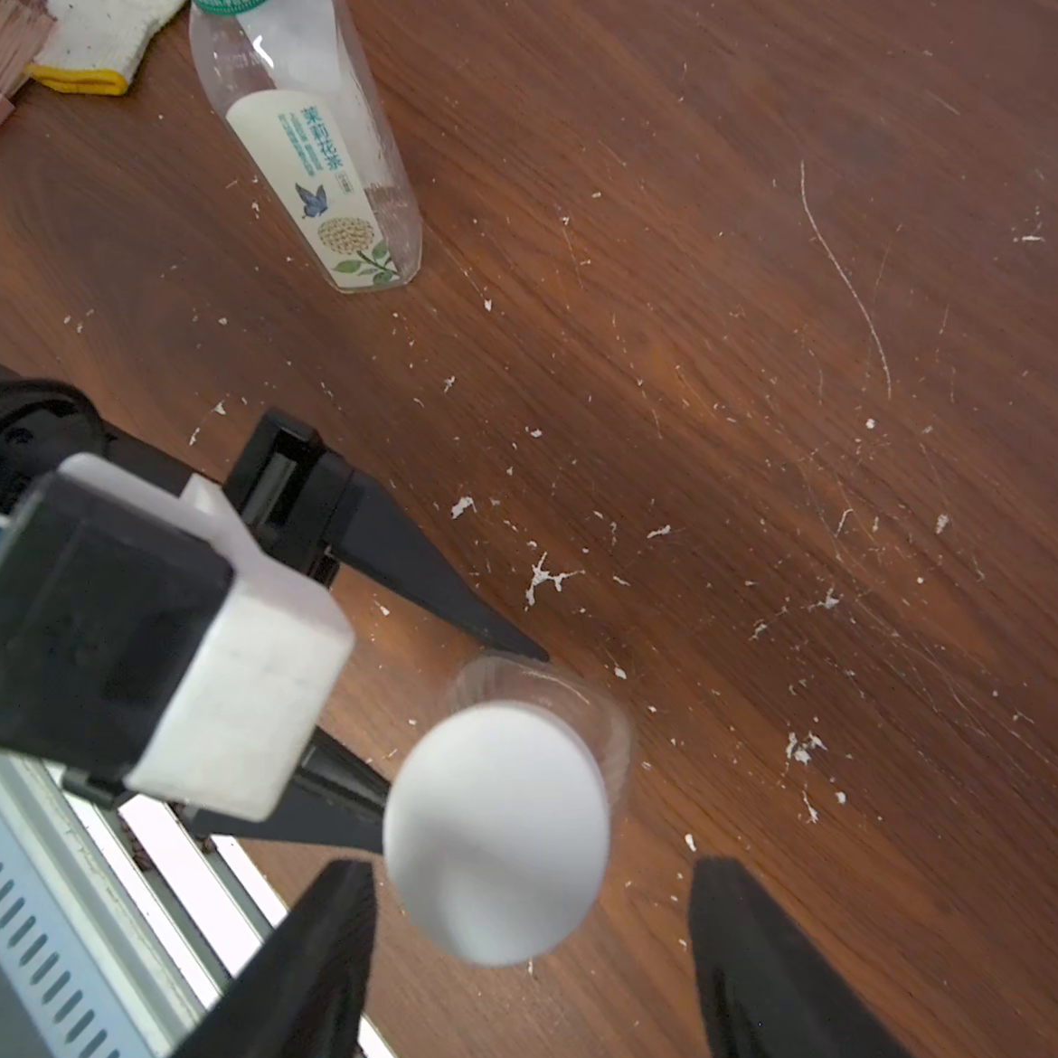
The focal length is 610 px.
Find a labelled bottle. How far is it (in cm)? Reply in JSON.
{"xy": [279, 58], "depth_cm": 23.9}
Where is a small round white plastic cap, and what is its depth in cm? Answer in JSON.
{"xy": [460, 875], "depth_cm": 10.2}
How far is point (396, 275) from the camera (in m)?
0.353
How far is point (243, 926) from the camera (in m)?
0.301
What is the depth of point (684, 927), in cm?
28.4
